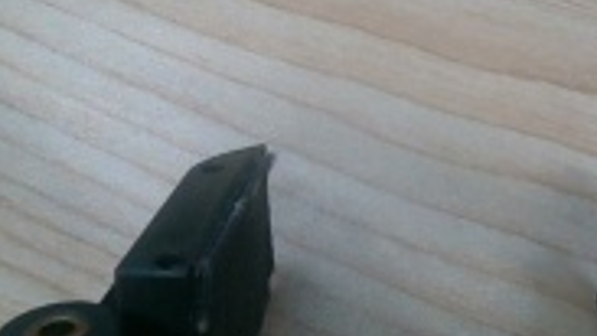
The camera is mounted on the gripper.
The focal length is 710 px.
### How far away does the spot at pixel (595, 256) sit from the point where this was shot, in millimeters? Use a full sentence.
The distance from the camera to the spot at pixel (595, 256) is 109 millimetres.

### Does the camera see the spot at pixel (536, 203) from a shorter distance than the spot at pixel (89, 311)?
nope

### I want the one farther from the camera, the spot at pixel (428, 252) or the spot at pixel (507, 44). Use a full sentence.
Of the pair the spot at pixel (428, 252) and the spot at pixel (507, 44), the one farther out is the spot at pixel (507, 44).

